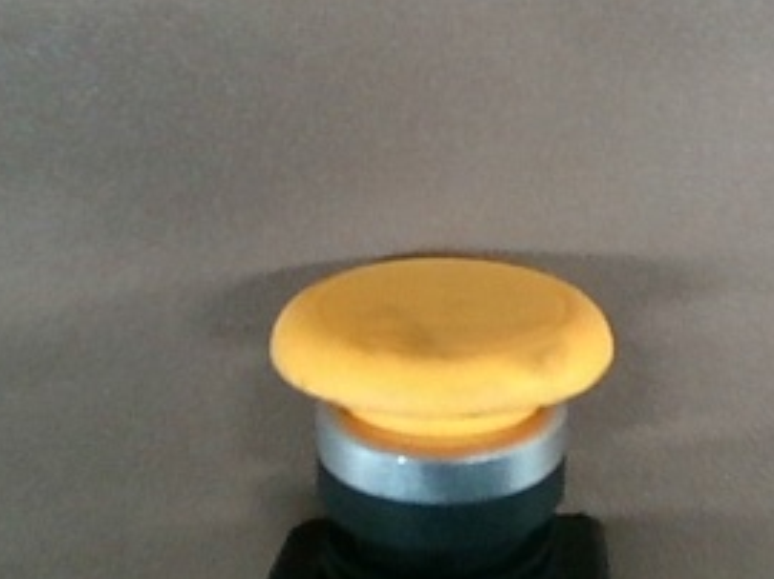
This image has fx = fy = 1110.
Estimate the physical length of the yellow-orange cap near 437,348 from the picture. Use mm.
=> Estimated 39 millimeters.
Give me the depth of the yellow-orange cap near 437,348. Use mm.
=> It's about 124 millimeters away.
